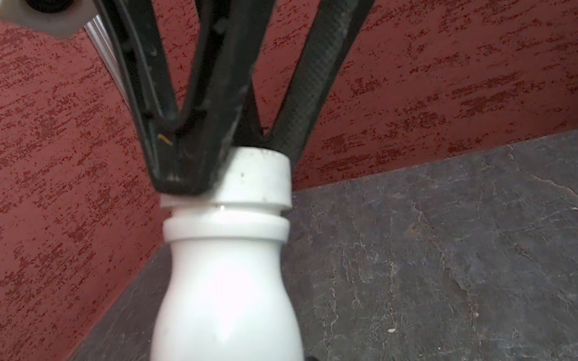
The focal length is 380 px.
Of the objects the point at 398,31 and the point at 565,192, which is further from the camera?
the point at 398,31

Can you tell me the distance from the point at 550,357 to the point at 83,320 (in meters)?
0.567

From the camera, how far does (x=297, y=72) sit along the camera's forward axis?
104mm

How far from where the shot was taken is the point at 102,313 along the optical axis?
596mm

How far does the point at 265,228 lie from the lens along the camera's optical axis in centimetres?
8.2

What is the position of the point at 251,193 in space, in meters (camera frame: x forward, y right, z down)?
(0.081, -0.009, 0.002)

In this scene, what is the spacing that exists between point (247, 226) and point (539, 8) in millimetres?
556

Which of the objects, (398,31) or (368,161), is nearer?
(398,31)

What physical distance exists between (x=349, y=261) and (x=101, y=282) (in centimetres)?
41.0

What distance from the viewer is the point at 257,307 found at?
7.8cm

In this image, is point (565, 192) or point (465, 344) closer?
point (465, 344)

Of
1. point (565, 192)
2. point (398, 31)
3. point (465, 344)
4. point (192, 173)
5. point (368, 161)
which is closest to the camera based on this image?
point (192, 173)

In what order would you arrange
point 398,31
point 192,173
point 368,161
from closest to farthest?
1. point 192,173
2. point 398,31
3. point 368,161

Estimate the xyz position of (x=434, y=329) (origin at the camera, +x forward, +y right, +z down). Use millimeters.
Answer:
(341, 112, 112)

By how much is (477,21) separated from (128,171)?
58.9cm

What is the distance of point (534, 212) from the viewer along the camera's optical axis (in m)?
0.409

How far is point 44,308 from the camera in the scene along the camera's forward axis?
0.512 m

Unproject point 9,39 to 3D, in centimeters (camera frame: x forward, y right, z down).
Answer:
(52.6, -43.3, -20.4)

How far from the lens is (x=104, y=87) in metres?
0.672

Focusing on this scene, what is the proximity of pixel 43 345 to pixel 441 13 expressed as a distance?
2.247ft

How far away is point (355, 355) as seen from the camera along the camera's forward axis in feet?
1.139

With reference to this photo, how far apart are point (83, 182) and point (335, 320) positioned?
46.0 centimetres

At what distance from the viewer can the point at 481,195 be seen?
0.461 meters
